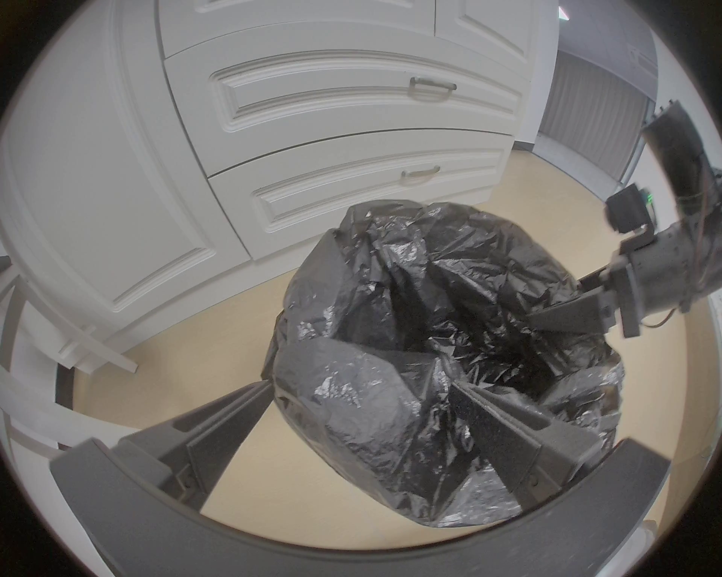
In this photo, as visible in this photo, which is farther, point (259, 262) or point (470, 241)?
point (259, 262)

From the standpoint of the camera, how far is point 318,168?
0.958 ft

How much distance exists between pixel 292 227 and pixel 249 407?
0.340 meters

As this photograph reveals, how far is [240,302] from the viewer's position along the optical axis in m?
0.404

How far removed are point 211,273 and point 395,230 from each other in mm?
375

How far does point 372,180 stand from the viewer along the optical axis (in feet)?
1.179

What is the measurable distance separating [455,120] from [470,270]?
1.289 ft

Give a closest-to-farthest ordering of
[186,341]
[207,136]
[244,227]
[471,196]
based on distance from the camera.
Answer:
[207,136], [244,227], [186,341], [471,196]

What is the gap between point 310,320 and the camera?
0.334 feet

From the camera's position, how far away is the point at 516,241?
0.141 meters

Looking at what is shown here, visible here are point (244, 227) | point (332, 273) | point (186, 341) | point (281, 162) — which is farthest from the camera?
point (186, 341)

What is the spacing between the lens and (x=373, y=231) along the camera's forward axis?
0.129m

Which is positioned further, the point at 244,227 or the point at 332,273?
the point at 244,227

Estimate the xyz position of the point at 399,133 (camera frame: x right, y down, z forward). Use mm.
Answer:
(71, -288, 297)

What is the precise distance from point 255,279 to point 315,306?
372 millimetres

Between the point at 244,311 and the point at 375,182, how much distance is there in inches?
15.39

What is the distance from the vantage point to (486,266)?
6.05 inches

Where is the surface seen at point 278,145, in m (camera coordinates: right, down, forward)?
(-0.120, -0.211, 0.233)

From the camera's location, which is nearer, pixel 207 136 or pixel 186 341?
pixel 207 136

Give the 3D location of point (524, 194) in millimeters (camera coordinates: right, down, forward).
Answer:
(781, -451, 696)

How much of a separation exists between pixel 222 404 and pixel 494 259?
20.8 cm

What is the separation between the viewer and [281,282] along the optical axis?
1.418 feet

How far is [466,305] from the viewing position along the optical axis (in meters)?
0.179
